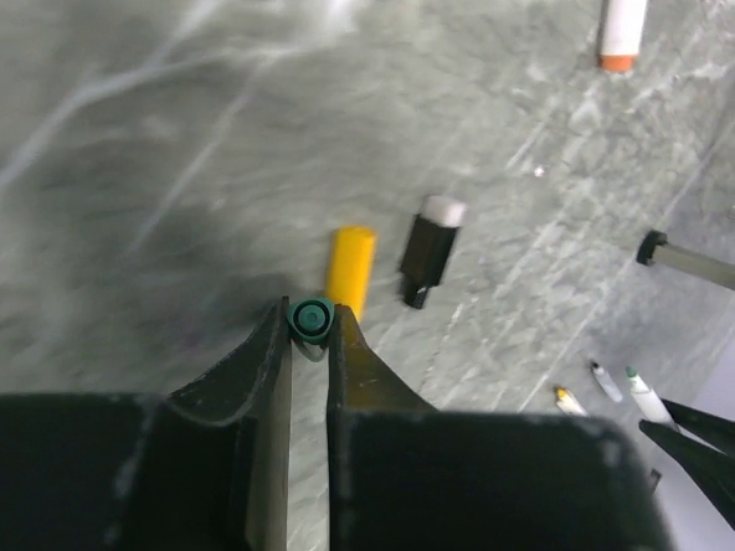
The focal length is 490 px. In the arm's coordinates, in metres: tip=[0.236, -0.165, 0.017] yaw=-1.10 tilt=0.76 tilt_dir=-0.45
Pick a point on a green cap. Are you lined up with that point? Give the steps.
Green cap: at (311, 315)
Going straight down, the gripper lands at: (300, 301)
Offset right in the image ≈ -0.009 m (as if seen from straight overhead; perspective puts the point's pixel right of the landing spot)
Offset up in the image ≈ 0.009 m (as if seen from straight overhead; perspective puts the point's pixel below the landing spot)
Image right, in the arm's axes = (cos(yaw), sin(yaw)) = (cos(-1.10), sin(-1.10)) = (0.454, -0.891)
Image up, in the arm's axes = (-sin(yaw), cos(yaw)) = (0.891, 0.454)
Move = offset right * image right + offset up * image up = -0.009 * (0.454, -0.891) + 0.009 * (0.891, 0.454) = (0.004, 0.012) m
Goal = tip + move = (0.236, -0.165) + (0.004, 0.012) = (0.240, -0.153) m
Distance to move = sqrt(0.004^2 + 0.012^2) = 0.013 m
Lined up (within 0.02 m)? 0.013 < 0.02, so yes
